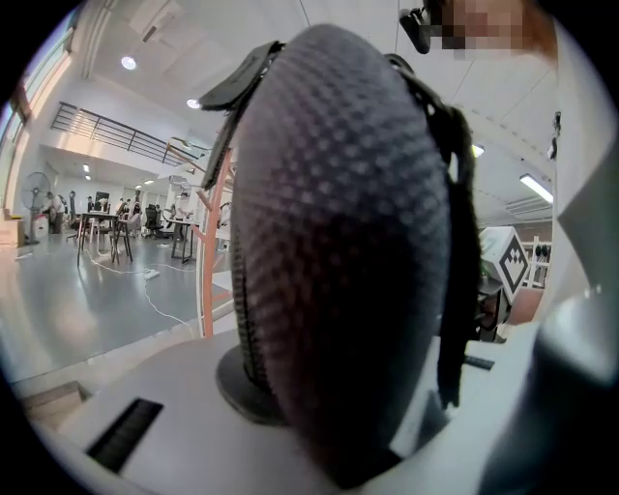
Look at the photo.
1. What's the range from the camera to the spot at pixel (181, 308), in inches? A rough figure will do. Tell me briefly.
The spot at pixel (181, 308) sits 40 inches from the camera.
